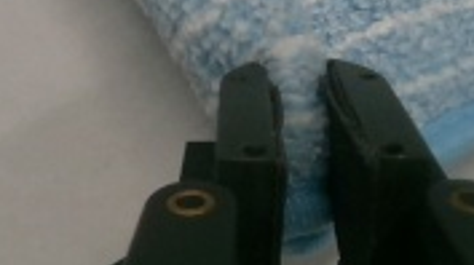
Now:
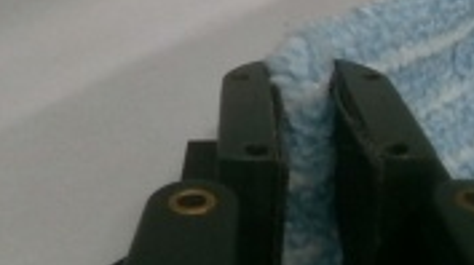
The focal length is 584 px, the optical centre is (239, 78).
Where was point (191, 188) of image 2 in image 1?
on the gripper
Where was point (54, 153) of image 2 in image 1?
out of view
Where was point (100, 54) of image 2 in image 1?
out of view
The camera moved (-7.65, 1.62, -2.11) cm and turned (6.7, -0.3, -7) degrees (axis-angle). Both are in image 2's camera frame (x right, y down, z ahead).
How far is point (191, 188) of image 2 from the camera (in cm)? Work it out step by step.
Match in image 1: it moves with the camera, so can't triangulate
Estimated depth ≈ 6.8 cm
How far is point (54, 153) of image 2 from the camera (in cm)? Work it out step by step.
Match in image 1: out of view, so can't triangulate
Estimated depth ≈ 11.2 cm
